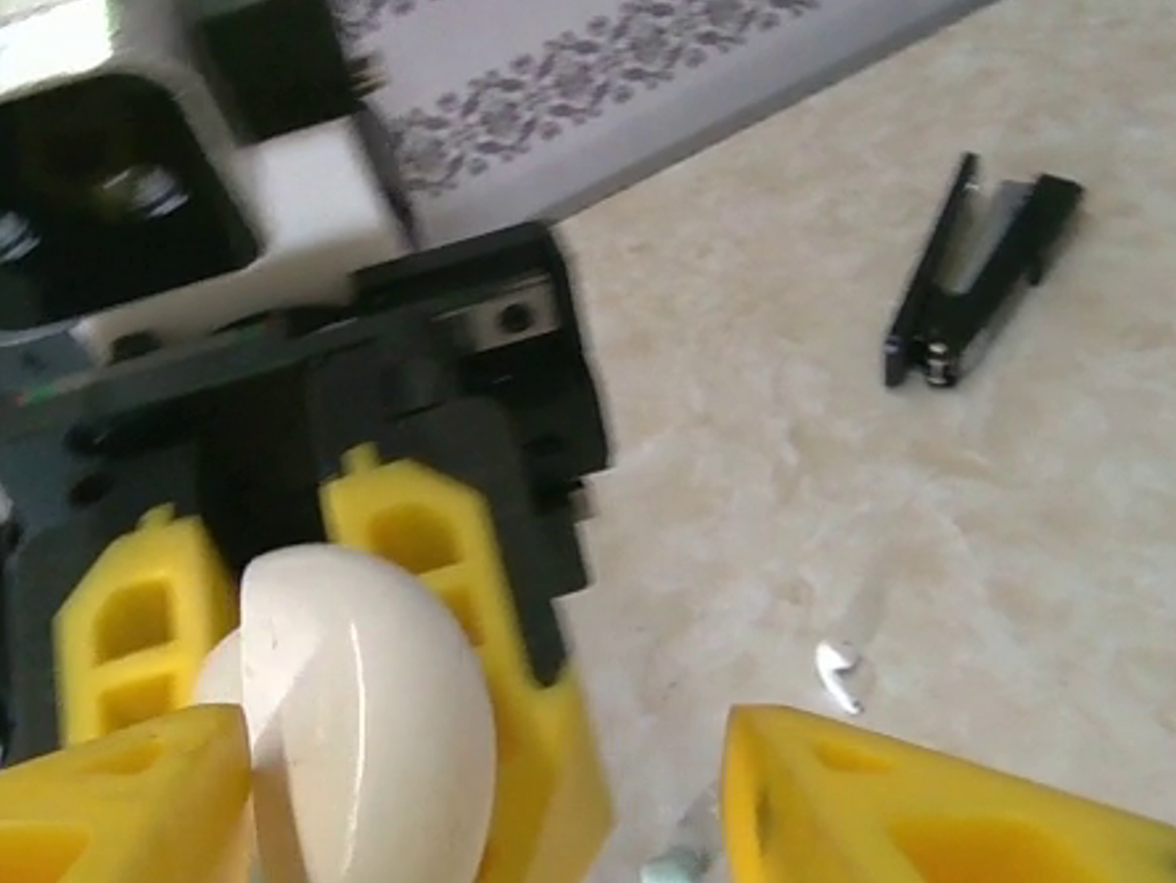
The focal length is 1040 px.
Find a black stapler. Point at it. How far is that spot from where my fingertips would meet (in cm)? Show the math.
Where the fingertips would meet: at (491, 758), depth ≈ 9.3 cm
Black stapler: at (944, 326), depth ≈ 50.2 cm
Ahead = object depth - fingertip depth = 50.2 - 9.3 = 40.9 cm
Right of the fingertips ≈ 22.3 cm
Down from the fingertips ≈ -5.4 cm
Straight-line distance = √(ahead² + right² + down²) = √(40.9² + 22.3² + (-5.4)²) = 46.9 cm
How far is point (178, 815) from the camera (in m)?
0.073
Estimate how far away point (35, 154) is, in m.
0.107
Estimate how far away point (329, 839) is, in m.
0.090
